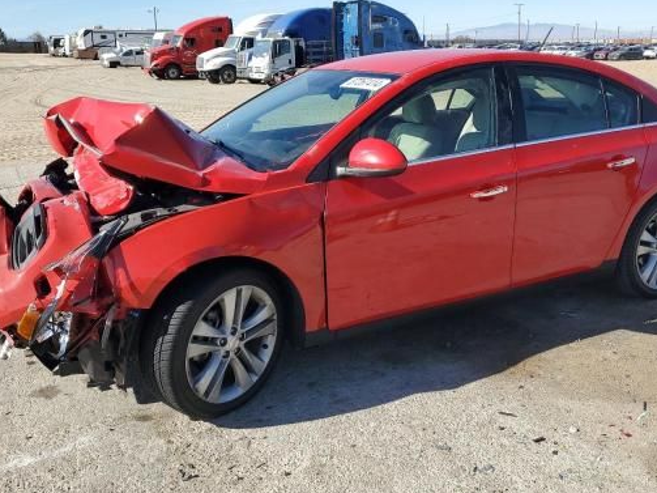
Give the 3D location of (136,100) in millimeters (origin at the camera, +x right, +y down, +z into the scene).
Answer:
(-6170, -4709, 23049)

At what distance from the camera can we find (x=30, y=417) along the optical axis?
137 inches

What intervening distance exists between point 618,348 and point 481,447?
1.42 metres

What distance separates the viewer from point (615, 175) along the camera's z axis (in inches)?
168

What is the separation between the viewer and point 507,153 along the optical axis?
3.92 metres

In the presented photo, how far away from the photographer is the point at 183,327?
3.17 metres

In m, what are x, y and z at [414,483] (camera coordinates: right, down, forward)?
(0.35, 0.97, 2.93)

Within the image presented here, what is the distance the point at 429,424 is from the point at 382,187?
1.16 metres

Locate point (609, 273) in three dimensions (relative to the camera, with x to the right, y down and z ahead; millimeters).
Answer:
(1815, 177, 4556)

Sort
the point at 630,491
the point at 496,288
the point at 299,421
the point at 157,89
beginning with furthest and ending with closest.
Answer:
the point at 157,89 → the point at 496,288 → the point at 299,421 → the point at 630,491

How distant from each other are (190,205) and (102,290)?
1.79 ft

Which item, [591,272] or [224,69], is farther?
[224,69]

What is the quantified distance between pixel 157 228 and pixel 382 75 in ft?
5.15

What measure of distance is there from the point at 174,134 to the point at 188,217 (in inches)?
17.7

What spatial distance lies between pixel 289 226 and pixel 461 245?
1014 millimetres

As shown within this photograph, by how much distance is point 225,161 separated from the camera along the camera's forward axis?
3.47 meters

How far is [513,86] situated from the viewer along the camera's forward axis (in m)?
4.05

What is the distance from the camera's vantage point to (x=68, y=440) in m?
3.28

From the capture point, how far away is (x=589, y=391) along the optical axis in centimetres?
362

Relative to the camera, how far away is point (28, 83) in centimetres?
3181

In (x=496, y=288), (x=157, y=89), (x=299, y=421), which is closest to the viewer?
(x=299, y=421)

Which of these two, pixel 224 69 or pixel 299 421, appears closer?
pixel 299 421

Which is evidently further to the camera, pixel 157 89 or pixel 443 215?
pixel 157 89
